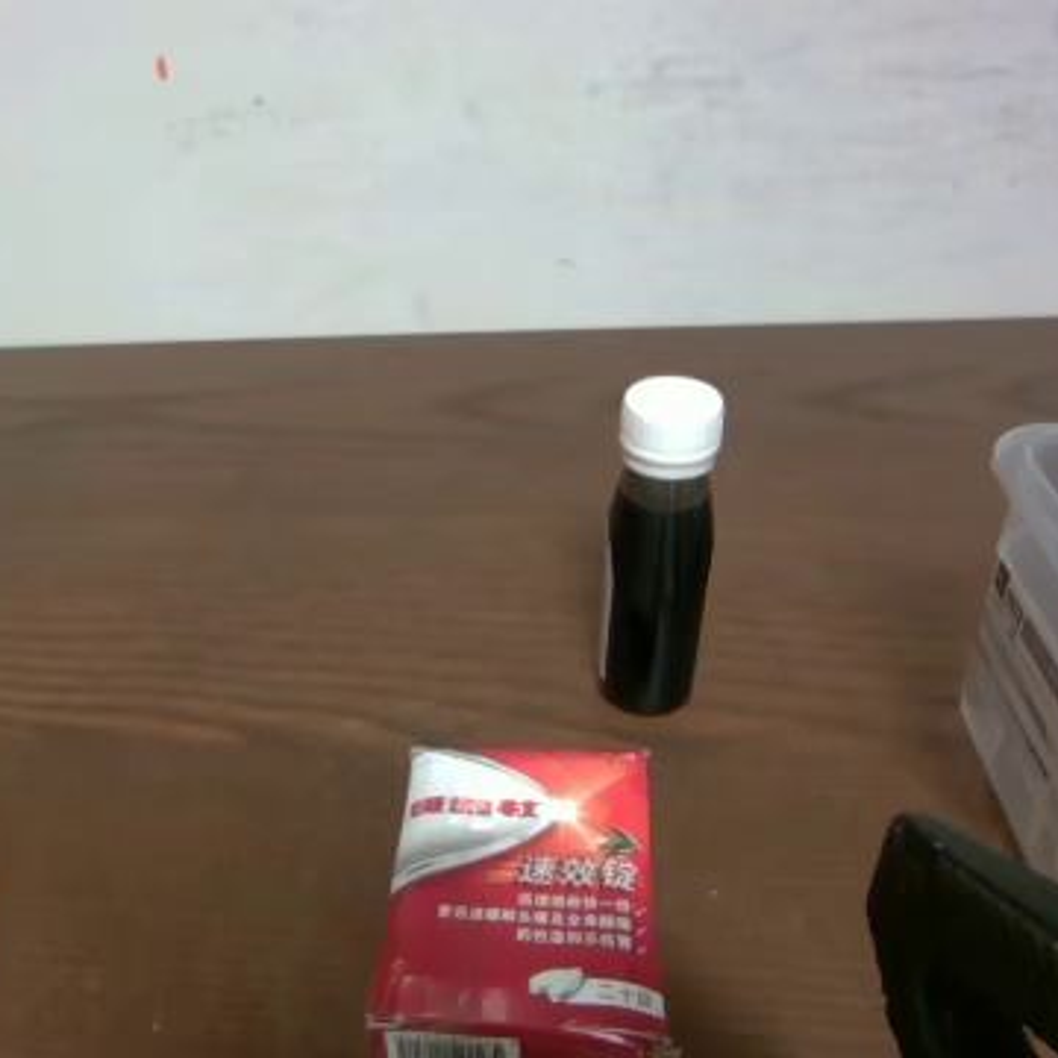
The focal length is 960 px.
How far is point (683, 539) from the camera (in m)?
0.294
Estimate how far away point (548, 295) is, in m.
0.588
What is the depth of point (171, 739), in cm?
33.9
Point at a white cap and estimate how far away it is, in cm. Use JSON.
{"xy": [671, 407], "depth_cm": 28.1}
